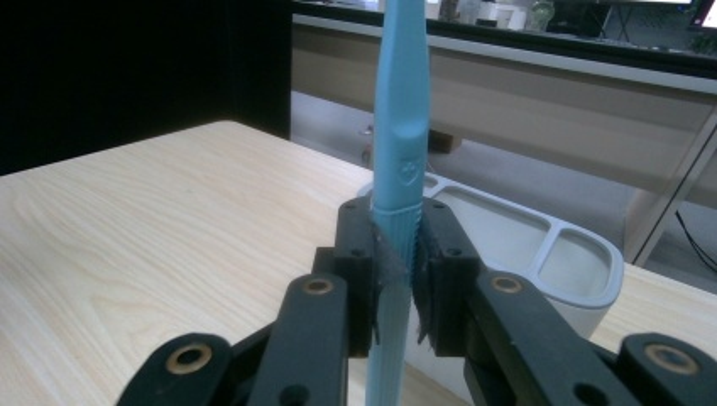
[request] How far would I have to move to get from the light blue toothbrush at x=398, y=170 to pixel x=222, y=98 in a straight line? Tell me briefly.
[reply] Close to 1546 millimetres.
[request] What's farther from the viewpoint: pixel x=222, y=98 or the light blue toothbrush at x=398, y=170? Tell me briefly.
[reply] The farther one is pixel x=222, y=98.
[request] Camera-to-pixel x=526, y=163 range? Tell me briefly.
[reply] Approximately 2227 millimetres.
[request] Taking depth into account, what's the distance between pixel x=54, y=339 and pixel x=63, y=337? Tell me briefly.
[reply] About 5 millimetres.
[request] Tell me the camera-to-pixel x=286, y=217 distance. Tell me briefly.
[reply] Somewhere near 410 millimetres.
